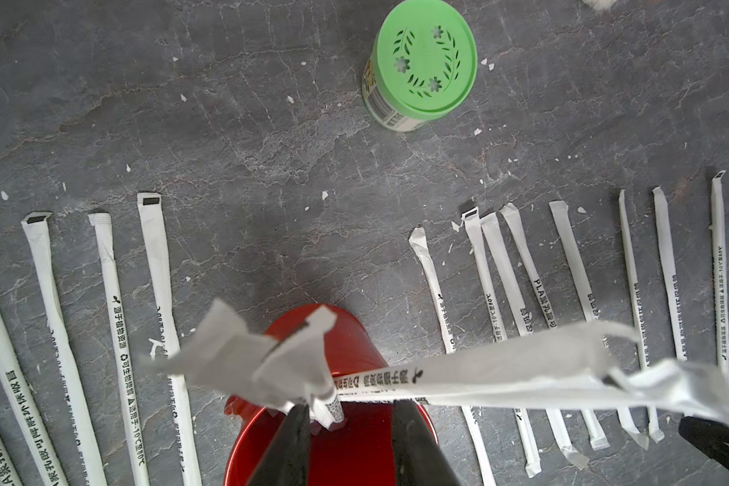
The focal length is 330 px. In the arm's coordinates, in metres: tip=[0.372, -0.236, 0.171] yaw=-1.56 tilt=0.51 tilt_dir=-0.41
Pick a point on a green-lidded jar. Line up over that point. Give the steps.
Green-lidded jar: pixel (419, 74)
Spot straight below the gripper: (307, 311)
Error right in the image ≈ 0.067 m
Error up in the image ≈ 0.147 m
Image right, in the arm's axes = (cos(yaw), sin(yaw)) = (cos(-1.56), sin(-1.56)) = (0.011, -1.000)
Image up, in the arm's axes = (-sin(yaw), cos(yaw)) = (1.000, 0.011)
Move = error right · image right + error up · image up = 0.067 · (0.011, -1.000) + 0.147 · (1.000, 0.011) = (0.148, -0.065) m
Goal = tip + move = (0.372, -0.236) + (0.148, -0.065) = (0.520, -0.301) m
Distance to move = √(0.148² + (-0.065)²) = 0.162 m
Lined up already (within 0.02 m)? 0.162 ≥ 0.02, so no
